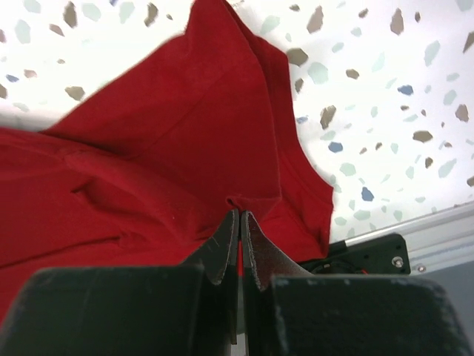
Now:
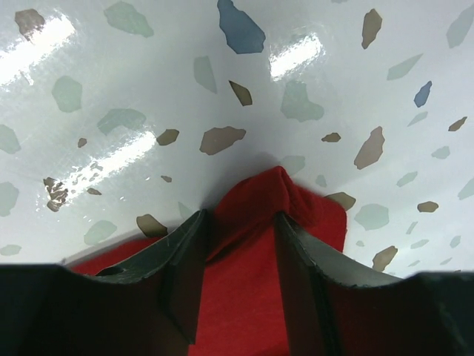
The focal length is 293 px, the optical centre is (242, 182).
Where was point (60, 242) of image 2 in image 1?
[142, 49]
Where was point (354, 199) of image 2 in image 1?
[307, 56]
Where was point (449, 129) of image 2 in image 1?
[359, 16]
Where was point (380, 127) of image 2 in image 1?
[320, 7]
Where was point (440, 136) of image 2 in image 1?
[354, 20]
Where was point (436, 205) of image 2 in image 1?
[358, 74]
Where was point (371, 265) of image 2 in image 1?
[319, 119]
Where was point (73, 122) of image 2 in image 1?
out of view
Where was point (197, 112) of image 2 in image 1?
out of view
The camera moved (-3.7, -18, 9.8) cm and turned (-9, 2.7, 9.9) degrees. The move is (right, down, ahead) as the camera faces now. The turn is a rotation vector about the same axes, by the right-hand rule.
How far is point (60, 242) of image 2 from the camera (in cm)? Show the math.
In image 1: (142, 49)
Lens distortion: small
With the camera's turn undone = (142, 49) rotated by (9, -2.7, -9.9) degrees = (89, 9)
Disparity in y = 9 − 242 = -233 px
Pixels from centre = 9 − 182 = -173 px
Depth = (focal length × move down − pixels from centre × move ahead) / disparity = (293 × (-18) − (-173) × 9.8) / (-233) = (-5274 − (-1695.4)) / (-233) = -3578.6 / (-233) = 15.4 cm
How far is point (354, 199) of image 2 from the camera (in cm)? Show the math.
In image 1: (307, 56)
Lens distortion: small
With the camera's turn undone = (307, 56) rotated by (9, -2.7, -9.9) degrees = (269, -11)
Disparity in y = -11 − 199 = -210 px
Pixels from centre = -11 − 182 = -193 px
Depth = (focal length × move down − pixels from centre × move ahead) / disparity = (293 × (-18) − (-193) × 9.8) / (-210) = (-5274 − (-1891.4)) / (-210) = -3382.6 / (-210) = 16.1 cm
